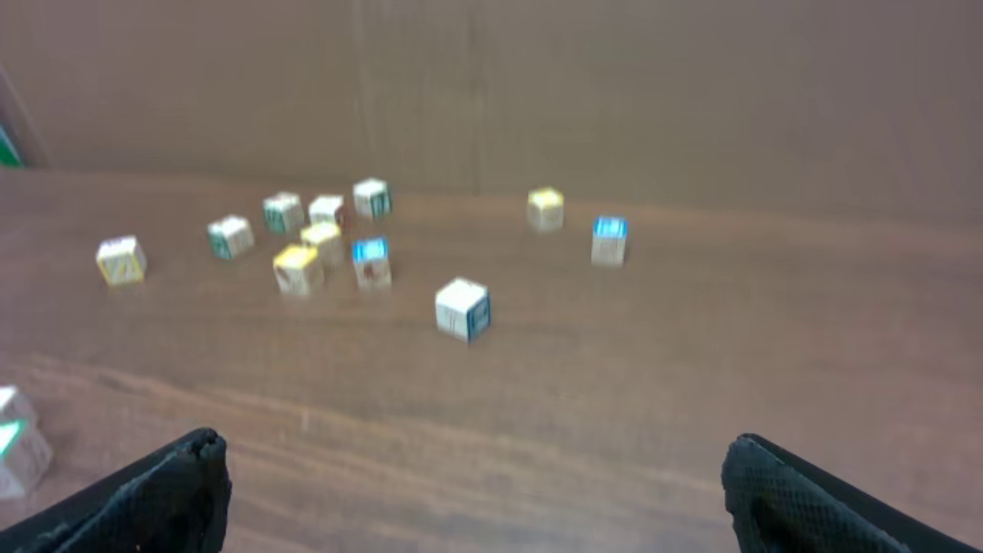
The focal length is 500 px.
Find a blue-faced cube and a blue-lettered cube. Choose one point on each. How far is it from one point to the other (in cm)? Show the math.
Blue-faced cube: at (463, 301), depth ≈ 37.5 cm
Blue-lettered cube: at (608, 225), depth ≈ 46.9 cm
Offset across the image ≈ 14.9 cm
Depth offset = 46.9 − 37.5 = 9.4 cm
Straight-line distance = √(offset across the image² + depth offset²) = √(14.9² + 9.4²) = 17.6 cm
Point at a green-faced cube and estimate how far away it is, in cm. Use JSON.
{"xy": [281, 206], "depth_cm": 54.1}
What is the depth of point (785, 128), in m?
0.506
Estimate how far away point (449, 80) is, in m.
0.569
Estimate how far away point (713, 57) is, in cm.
48.9
